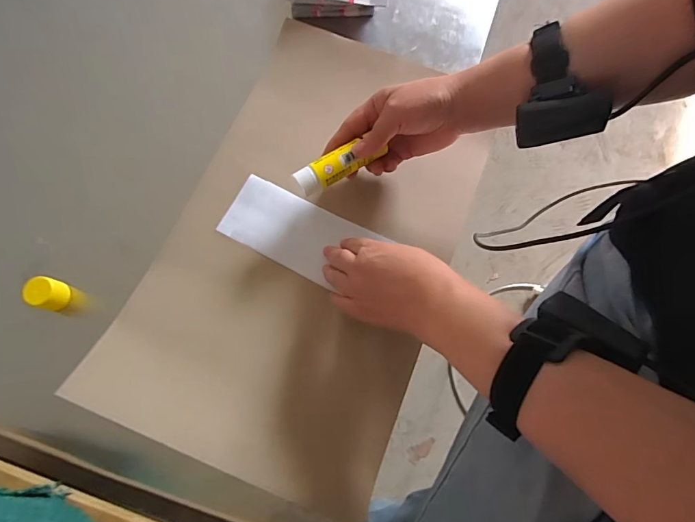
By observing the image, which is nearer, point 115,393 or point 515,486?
point 515,486

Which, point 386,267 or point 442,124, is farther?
point 442,124

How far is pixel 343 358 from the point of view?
418 millimetres

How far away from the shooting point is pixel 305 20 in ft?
1.79

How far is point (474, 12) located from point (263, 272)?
45.5 cm

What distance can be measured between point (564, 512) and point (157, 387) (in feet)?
1.17

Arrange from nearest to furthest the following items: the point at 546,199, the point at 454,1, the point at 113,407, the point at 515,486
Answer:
the point at 515,486 < the point at 113,407 < the point at 454,1 < the point at 546,199

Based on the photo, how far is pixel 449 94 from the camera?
15.09 inches

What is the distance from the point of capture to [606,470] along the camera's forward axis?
0.720 ft

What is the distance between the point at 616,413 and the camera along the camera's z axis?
0.23m

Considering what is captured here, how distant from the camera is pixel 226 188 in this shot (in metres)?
0.48

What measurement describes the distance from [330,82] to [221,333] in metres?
0.33

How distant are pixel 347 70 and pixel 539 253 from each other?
2.182 ft

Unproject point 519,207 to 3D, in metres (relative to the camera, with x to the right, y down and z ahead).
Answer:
(0.404, -0.125, 0.981)

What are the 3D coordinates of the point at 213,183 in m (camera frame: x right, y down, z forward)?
(-0.156, -0.091, 0.479)

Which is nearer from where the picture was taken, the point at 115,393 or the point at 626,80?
the point at 626,80

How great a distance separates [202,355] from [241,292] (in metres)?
0.07

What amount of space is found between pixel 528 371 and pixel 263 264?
0.931ft

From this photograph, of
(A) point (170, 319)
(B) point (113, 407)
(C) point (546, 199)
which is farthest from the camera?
(C) point (546, 199)

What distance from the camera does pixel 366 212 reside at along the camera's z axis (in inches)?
18.92

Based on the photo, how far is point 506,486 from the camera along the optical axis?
0.34 m

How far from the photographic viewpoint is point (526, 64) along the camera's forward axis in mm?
360

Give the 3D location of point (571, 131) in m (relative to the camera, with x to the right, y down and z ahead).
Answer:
(0.188, -0.109, 0.351)
